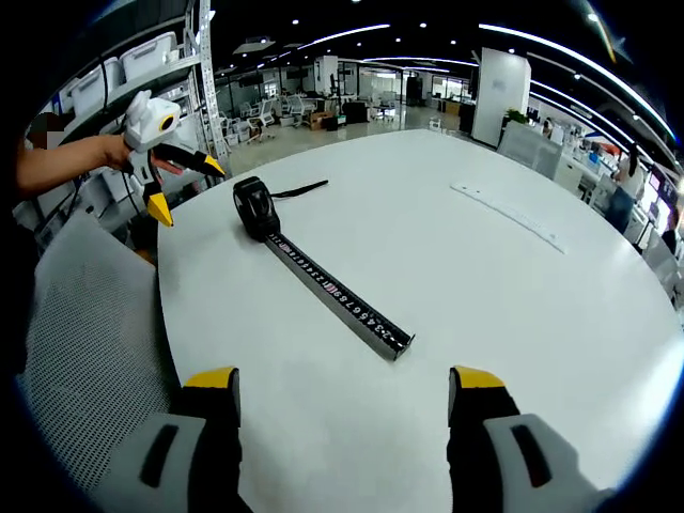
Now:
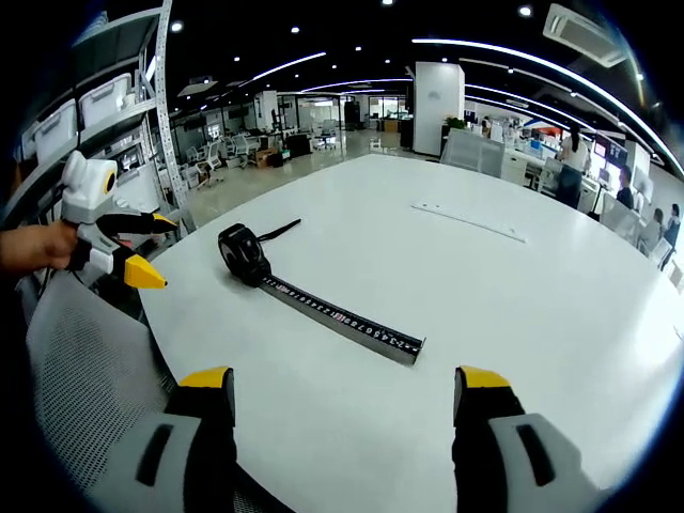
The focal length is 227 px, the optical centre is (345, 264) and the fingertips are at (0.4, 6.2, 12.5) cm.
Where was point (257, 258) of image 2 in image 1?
[265, 213]
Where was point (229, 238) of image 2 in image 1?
[241, 190]
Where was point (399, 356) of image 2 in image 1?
[381, 348]
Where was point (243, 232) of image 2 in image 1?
[255, 185]
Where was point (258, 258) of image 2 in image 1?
[267, 213]
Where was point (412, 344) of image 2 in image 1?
[398, 338]
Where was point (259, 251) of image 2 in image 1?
[269, 206]
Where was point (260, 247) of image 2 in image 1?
[271, 202]
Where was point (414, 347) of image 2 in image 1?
[399, 341]
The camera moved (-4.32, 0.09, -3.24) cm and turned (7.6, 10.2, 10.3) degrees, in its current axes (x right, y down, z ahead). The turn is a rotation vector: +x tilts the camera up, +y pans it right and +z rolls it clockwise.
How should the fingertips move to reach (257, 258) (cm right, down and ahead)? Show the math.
Same point in image 1: (265, 213)
Lens distortion: small
With the camera's turn undone = (265, 213) rotated by (-7.6, -10.2, -10.3) degrees = (212, 261)
Shift in x = 212 - 257 = -45 px
Pixels from centre = 212 - 345 = -133 px
Depth = (focal length * move right - pixels from centre * move ahead) / shift = (227 * (-4.32) - (-133) * (-3.24)) / (-45) = (-980.64 - 430.92) / (-45) = -1411.56 / (-45) = 31.4 cm
Right of the camera ~ -12.9 cm
Down from the camera ~ -0.9 cm
Offset = (right, down, depth) - fingertips = (-12.9, -0.9, 31.4) - (0.4, 6.2, 12.5) = (-13.3, -7.1, 18.9) cm
Between the fingers? no
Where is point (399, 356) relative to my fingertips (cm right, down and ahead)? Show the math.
Same point in image 1: (381, 348)
Lens distortion: small
With the camera's turn undone = (381, 348) rotated by (-7.6, -10.2, -10.3) degrees = (359, 377)
Shift in x = 359 - 399 = -40 px
Pixels from centre = 359 - 345 = 14 px
Depth = (focal length * move right - pixels from centre * move ahead) / shift = (227 * (-4.32) - 14 * (-3.24)) / (-40) = (-980.64 - (-45.36)) / (-40) = -935.28 / (-40) = 23.4 cm
Right of the camera ~ 5.9 cm
Down from the camera ~ 10.3 cm
Offset = (right, down, depth) - fingertips = (5.9, 10.3, 23.4) - (0.4, 6.2, 12.5) = (5.5, 4.1, 10.9) cm
Between the fingers? no
